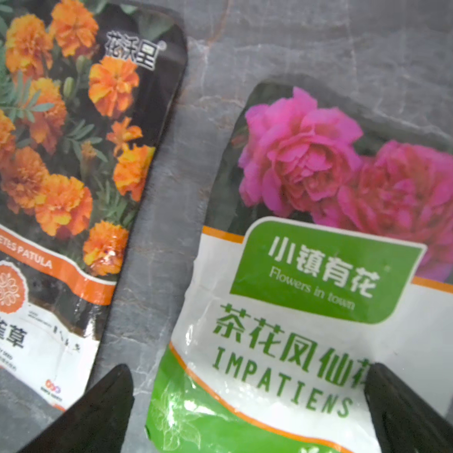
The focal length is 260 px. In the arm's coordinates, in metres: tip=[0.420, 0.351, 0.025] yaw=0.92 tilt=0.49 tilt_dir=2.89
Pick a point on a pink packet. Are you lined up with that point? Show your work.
Pink packet: at (328, 280)
Where the gripper would land: (252, 376)
Gap right in the picture ≈ 0.028 m
Gap up in the picture ≈ 0.035 m
Picture right, in the arm's axes = (cos(yaw), sin(yaw)) = (cos(0.92), sin(0.92)) = (0.606, 0.796)
Picture up, in the arm's axes = (-sin(yaw), cos(yaw)) = (-0.796, 0.606)
Move = gap right × picture right + gap up × picture up = 0.028 × (0.606, 0.796) + 0.035 × (-0.796, 0.606) = (-0.011, 0.043) m
Target = tip + move = (0.420, 0.351) + (-0.011, 0.043) = (0.409, 0.394) m
Distance to move = √((-0.011)² + 0.043²) = 0.044 m
Lined up (within 0.02 m)? 0.044 ≥ 0.02, so no
